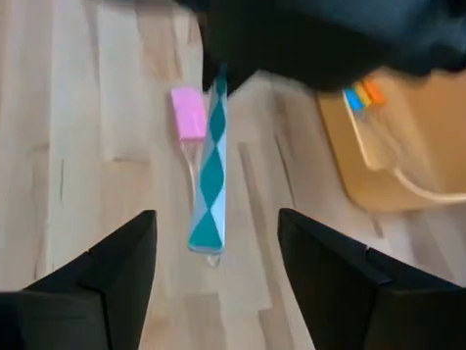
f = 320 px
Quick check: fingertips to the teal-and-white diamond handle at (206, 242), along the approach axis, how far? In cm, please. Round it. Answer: 1
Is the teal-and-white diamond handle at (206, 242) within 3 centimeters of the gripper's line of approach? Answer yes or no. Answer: Yes.
